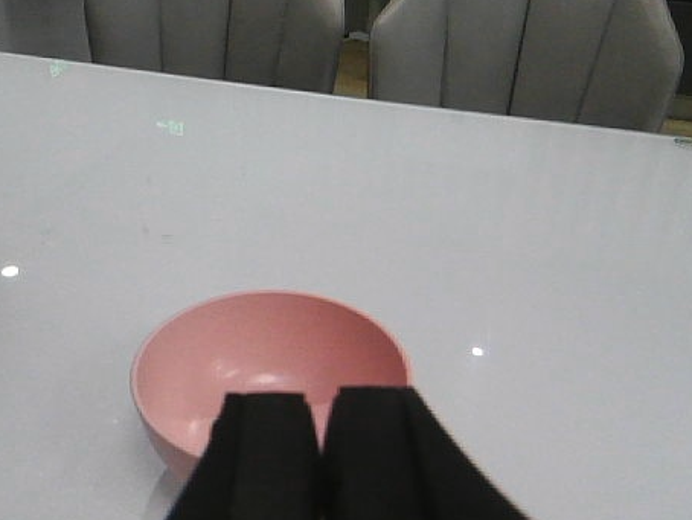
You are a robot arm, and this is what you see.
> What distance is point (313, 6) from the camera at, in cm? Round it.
128
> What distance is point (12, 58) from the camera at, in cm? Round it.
94
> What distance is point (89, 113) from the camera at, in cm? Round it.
80
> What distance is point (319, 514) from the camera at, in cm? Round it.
9
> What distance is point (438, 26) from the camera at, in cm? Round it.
126
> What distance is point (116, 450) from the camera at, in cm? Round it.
39
